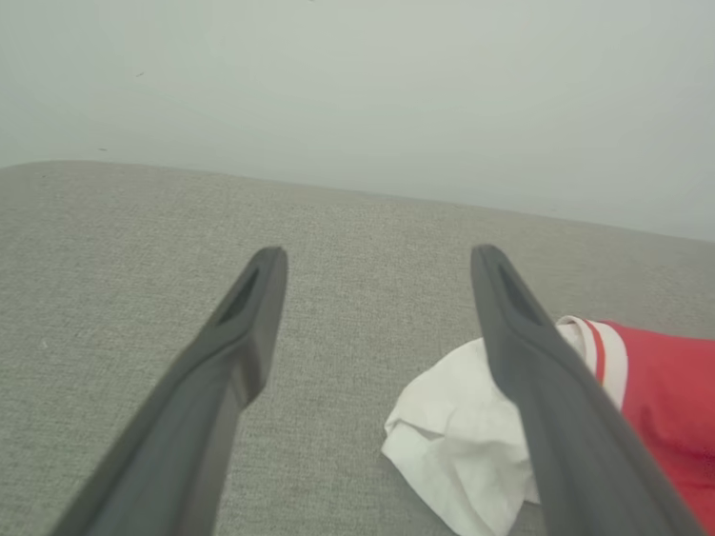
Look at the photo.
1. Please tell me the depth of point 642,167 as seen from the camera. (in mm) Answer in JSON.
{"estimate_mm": 605}
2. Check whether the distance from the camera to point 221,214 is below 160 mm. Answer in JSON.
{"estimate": false}
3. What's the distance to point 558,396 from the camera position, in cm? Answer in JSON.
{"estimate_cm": 6.6}
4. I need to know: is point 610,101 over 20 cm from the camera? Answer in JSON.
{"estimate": true}
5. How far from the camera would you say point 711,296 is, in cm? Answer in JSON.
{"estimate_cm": 36.9}
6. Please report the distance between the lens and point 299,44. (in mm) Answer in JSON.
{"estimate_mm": 545}
